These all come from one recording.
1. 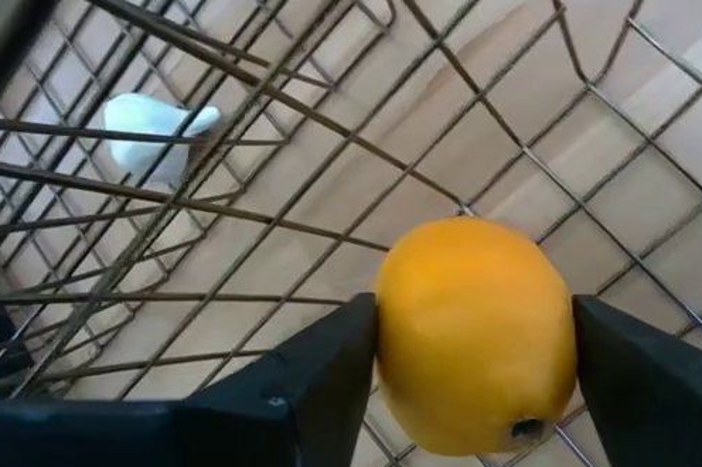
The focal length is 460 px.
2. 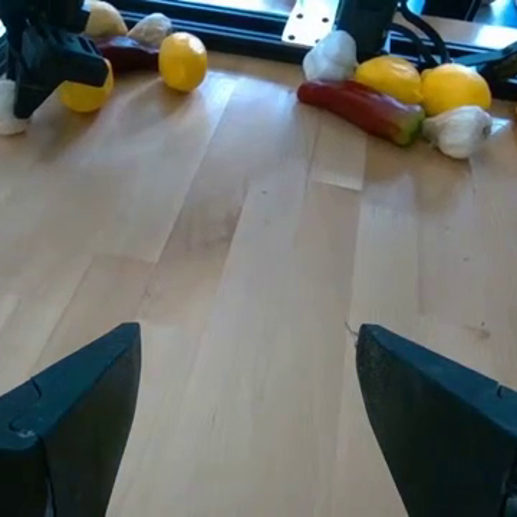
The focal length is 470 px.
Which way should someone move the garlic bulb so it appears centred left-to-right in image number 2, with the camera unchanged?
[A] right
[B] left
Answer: B
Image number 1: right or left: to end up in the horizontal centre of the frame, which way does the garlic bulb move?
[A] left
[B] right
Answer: B
